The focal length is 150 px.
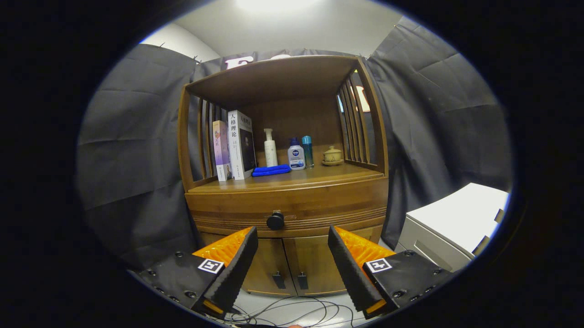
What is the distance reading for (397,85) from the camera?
851 millimetres

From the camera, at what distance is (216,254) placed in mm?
80

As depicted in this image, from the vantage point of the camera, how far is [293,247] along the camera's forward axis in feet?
1.096

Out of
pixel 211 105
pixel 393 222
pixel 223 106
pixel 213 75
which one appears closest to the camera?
pixel 213 75

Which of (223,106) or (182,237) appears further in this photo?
(182,237)

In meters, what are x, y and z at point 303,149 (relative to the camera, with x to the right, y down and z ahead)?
(0.029, -0.089, 0.563)

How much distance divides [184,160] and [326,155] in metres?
0.493

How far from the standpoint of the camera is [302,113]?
64.6 centimetres

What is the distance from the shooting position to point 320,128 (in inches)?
25.56

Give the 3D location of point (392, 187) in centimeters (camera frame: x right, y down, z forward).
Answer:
(72.3, 15.0, 94.6)

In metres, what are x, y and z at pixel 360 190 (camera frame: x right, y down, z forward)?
(0.146, 0.053, 0.310)

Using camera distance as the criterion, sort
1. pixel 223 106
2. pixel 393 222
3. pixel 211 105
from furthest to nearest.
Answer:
pixel 393 222
pixel 223 106
pixel 211 105

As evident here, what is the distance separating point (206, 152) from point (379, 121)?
1.856 ft

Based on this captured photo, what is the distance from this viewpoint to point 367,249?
0.284 ft

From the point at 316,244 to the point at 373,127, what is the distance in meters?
0.363

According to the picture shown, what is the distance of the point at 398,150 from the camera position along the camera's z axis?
915 mm

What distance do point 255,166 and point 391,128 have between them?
1036 mm

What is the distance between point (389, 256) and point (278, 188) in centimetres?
28.2

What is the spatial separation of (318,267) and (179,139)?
22.93 inches

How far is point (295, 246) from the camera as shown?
1.094 feet

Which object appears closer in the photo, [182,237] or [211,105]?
[211,105]

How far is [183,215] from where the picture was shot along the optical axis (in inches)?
27.56
